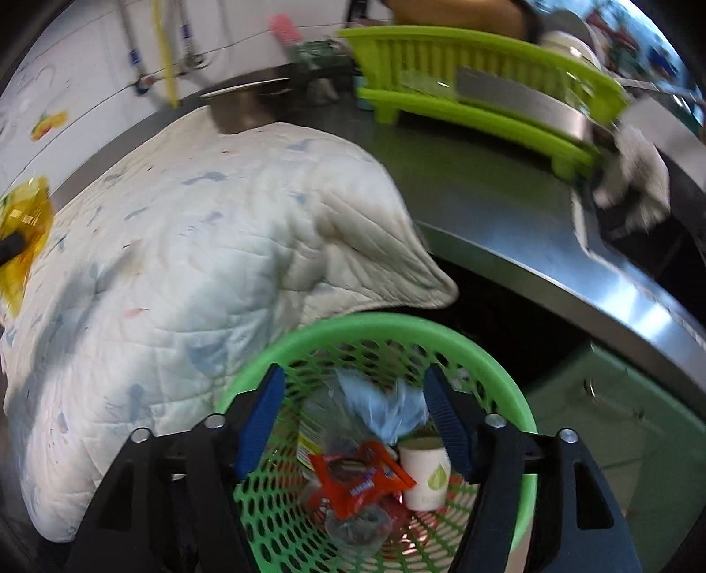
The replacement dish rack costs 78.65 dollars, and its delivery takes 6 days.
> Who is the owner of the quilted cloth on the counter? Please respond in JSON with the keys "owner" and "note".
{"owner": null, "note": "The owner cannot be determined from the photo."}
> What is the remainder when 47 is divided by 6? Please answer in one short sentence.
The remainder when 47 is divided by 6 is 5.
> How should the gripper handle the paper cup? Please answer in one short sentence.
It should grip the cup gently by its sides to avoid crushing it.
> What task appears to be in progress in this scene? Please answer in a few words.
Collecting discarded items.
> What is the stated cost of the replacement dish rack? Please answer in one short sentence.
The replacement dish rack costs 78.65 dollars.
> Tell me the distance from the viewpoint to the red wrapper at x=358, y=481. [centimetres]
22.6 centimeters
